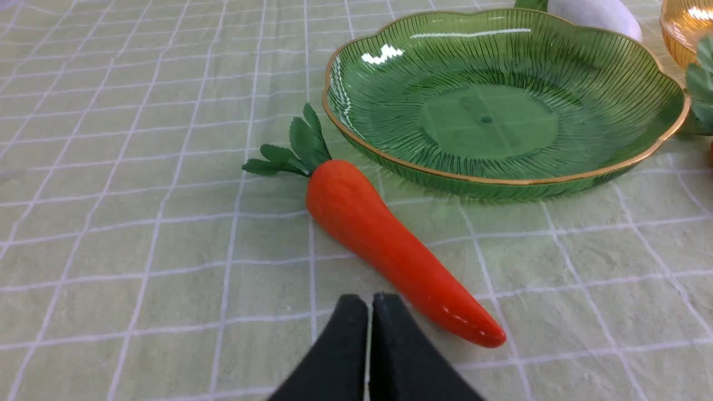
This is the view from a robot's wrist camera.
As for the surface at 252,71 and the surface at 334,281, the farther away is the surface at 252,71.
The distance between the camera and the surface at 7,384 comes out to 242 mm.
Along the camera's viewing axis, the surface at 102,26 is 566 mm out.
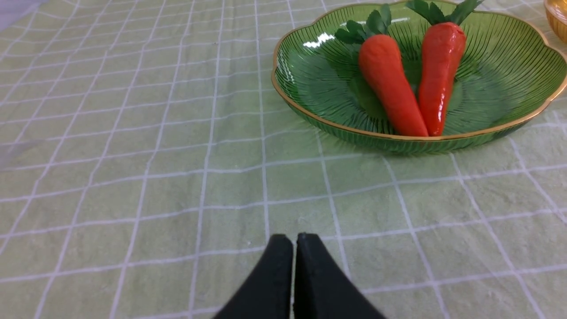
As for the surface at 360,55 and the surface at 8,213, the farther away is the surface at 360,55.
The distance between the camera and the surface at 113,300 comes out to 246 mm.
Along the camera's viewing axis, the surface at 152,111 is 398 mm out.
